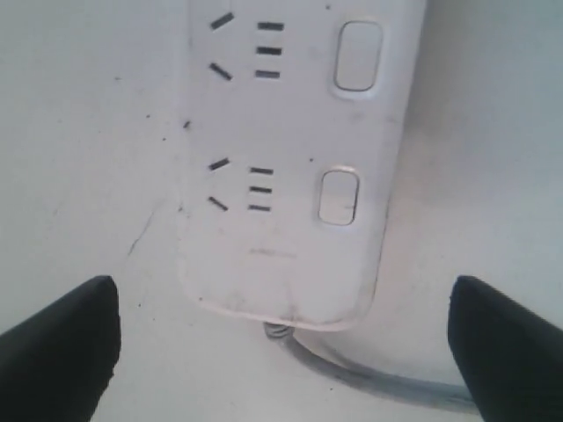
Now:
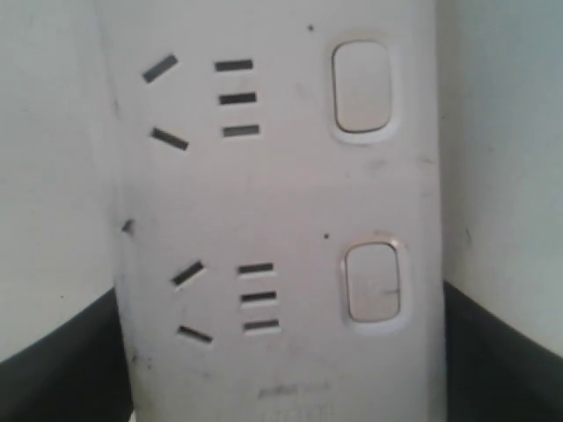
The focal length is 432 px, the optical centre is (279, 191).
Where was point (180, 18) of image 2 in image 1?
out of view
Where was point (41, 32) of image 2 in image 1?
out of view
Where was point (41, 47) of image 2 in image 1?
out of view
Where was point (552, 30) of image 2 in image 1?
out of view
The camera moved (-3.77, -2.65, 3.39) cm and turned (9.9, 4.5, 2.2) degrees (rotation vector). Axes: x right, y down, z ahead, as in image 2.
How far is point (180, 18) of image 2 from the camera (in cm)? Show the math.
Same point in image 1: out of view, so can't triangulate
Depth ≈ 7.3 cm
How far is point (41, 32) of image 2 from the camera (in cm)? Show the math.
Same point in image 1: out of view, so can't triangulate
Depth ≈ 13.1 cm
